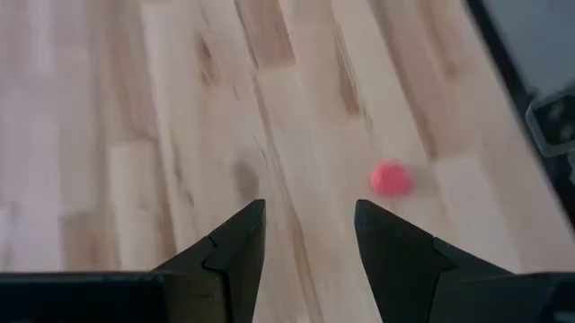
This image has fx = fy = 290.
The distance from the camera to the spot at pixel (380, 52) is 28.5 cm.
The distance from the camera to the spot at pixel (98, 78) is 26.9 cm.
The distance from the camera to the spot at pixel (510, 160) is 25.7 cm.
The distance from the camera to the spot at pixel (435, 227) is 23.9 cm.
The distance from the camera to the spot at pixel (139, 152) is 25.0 cm.
